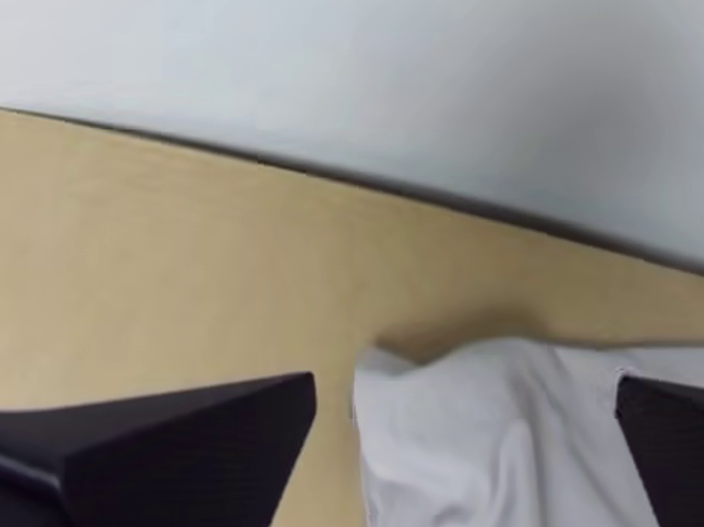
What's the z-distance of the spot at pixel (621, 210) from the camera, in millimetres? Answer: 352
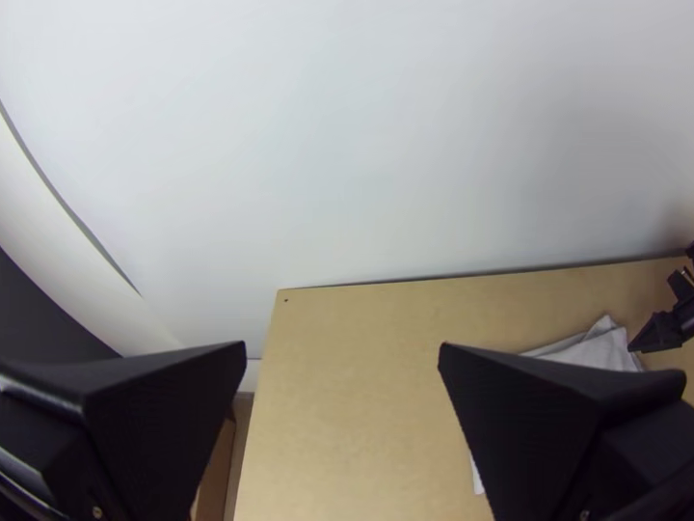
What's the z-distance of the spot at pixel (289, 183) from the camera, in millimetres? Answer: 470
